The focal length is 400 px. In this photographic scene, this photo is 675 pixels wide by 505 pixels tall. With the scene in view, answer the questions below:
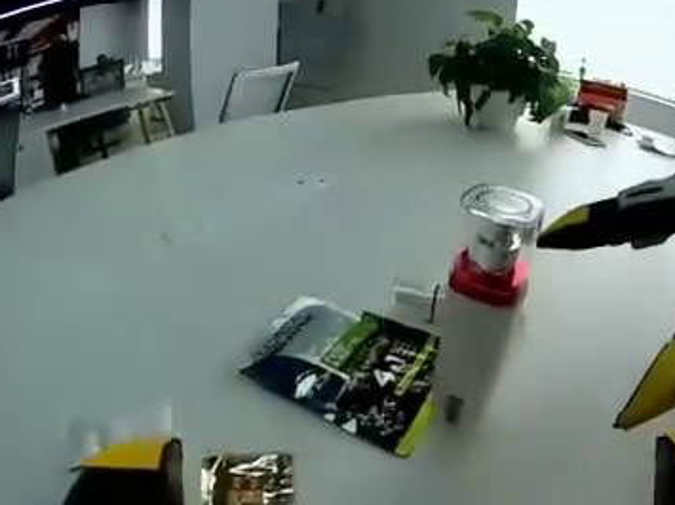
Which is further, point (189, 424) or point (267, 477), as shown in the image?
point (189, 424)

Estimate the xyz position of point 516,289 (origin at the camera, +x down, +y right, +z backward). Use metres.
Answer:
(0.018, 0.087, -0.182)

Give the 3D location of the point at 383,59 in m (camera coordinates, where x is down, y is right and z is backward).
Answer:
(-1.485, 0.295, -2.833)

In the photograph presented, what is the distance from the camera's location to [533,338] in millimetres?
323

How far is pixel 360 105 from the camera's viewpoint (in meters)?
1.314

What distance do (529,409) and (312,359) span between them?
6.83 inches

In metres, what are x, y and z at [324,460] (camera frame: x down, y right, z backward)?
(0.136, -0.014, -0.240)

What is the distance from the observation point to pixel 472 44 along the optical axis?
0.908 metres

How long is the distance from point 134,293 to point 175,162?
1.588 feet

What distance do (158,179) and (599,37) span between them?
2.387m

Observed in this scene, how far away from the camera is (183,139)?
983 mm

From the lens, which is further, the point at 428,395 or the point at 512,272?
the point at 428,395

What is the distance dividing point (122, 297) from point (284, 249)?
202 mm

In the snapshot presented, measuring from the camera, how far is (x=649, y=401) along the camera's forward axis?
0.400 ft

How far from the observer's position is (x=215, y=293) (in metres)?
0.406

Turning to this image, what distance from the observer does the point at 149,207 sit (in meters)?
0.608

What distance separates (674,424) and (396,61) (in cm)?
299.7

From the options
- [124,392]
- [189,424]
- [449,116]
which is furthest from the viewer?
[449,116]

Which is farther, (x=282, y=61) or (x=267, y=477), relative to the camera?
(x=282, y=61)

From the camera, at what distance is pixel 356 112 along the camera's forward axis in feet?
3.925

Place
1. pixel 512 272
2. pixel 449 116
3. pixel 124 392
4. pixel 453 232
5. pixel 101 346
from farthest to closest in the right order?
pixel 449 116, pixel 453 232, pixel 101 346, pixel 124 392, pixel 512 272

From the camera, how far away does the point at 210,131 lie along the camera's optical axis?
103.4 cm

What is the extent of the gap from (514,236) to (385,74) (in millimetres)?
3026
